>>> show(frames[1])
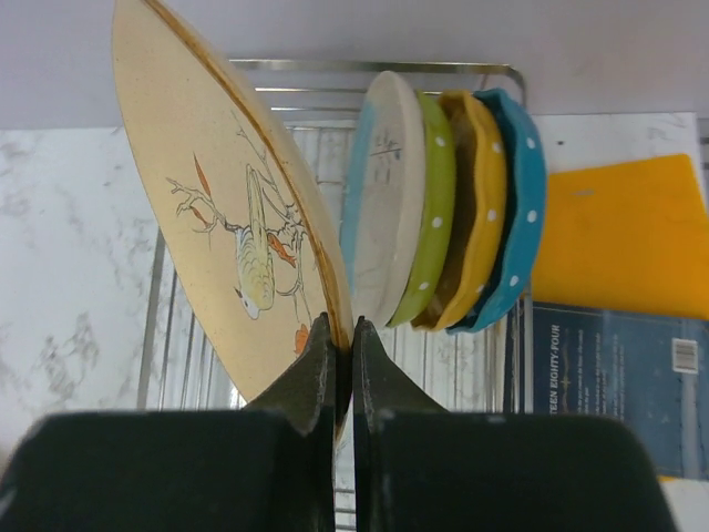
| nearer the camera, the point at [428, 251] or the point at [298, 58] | the point at [428, 251] |
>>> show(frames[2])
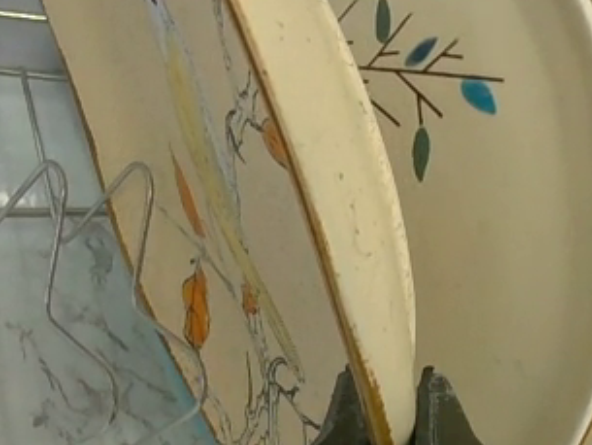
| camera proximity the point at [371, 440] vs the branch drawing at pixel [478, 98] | the point at [371, 440] |
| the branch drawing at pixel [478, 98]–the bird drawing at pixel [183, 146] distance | 6.8 centimeters |
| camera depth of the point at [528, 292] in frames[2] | 16.3 centimeters |
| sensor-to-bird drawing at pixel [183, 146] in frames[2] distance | 16.8 centimeters |
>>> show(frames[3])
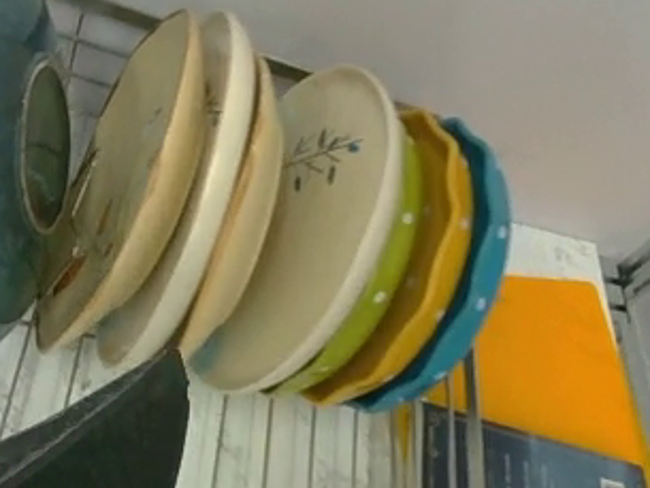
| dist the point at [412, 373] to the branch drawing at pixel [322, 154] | 14.0 centimeters |
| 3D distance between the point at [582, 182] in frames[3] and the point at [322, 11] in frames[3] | 28.8 centimeters |
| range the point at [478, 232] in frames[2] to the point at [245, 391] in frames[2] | 6.7 centimeters |
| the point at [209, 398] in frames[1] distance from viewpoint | 44.9 centimeters |
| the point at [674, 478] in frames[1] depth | 38.8 centimeters |
